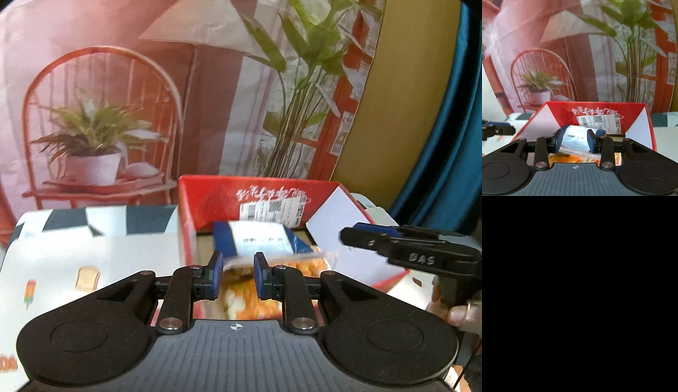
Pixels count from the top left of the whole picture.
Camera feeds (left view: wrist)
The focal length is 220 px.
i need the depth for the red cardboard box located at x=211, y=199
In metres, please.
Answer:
0.345 metres.
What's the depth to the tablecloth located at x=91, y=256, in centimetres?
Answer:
29.8 centimetres.
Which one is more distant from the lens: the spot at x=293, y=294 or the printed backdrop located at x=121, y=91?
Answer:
The printed backdrop located at x=121, y=91.
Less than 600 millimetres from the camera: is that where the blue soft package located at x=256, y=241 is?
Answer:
Yes.
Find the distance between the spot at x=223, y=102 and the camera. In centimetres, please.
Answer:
47.1 centimetres.
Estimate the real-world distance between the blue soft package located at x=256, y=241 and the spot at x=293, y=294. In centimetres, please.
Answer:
25.9 centimetres.
